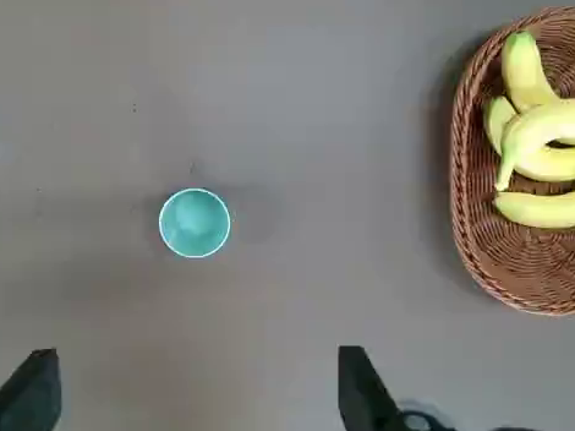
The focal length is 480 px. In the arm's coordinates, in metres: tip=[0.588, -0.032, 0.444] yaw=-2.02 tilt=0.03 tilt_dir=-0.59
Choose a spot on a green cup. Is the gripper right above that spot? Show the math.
Green cup: pixel (193, 218)
Where the gripper would land: (222, 196)
Error right in the picture ~ -0.035 m
Error up in the picture ~ -0.025 m
Picture right, in the arm's axes = (cos(yaw), sin(yaw)) = (cos(-2.02), sin(-2.02)) = (-0.434, -0.901)
Picture up, in the arm's axes = (-sin(yaw), cos(yaw)) = (0.901, -0.434)
Move = error right * picture right + error up * picture up = -0.035 * (-0.434, -0.901) + (-0.025) * (0.901, -0.434) = (-0.007, 0.042) m
Goal = tip + move = (0.588, -0.032) + (-0.007, 0.042) = (0.581, 0.010) m
Length of the move = sqrt((-0.007)**2 + 0.042**2) = 0.043 m
Lined up (within 0.02 m)? 0.043 >= 0.02, so no
